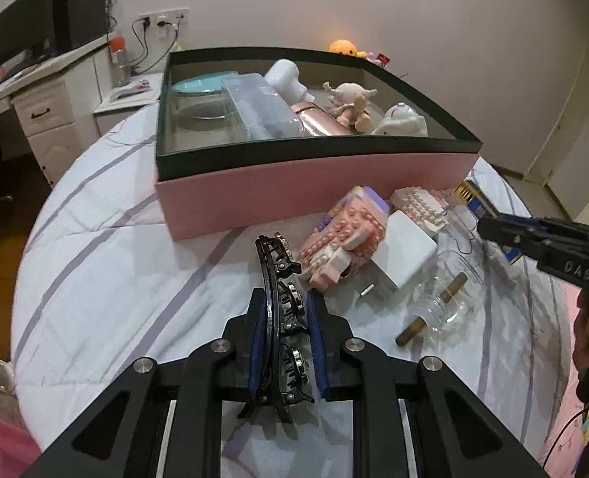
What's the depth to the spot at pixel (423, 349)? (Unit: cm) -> Roughly 12.4cm
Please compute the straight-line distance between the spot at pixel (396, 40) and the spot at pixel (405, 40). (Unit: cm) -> Roughly 6.1cm
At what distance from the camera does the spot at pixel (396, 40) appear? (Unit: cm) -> Roughly 101.7cm
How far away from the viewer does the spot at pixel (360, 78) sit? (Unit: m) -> Roughly 0.325m
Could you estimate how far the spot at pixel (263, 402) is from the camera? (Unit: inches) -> Roughly 3.5in
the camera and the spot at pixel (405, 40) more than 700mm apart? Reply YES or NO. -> YES
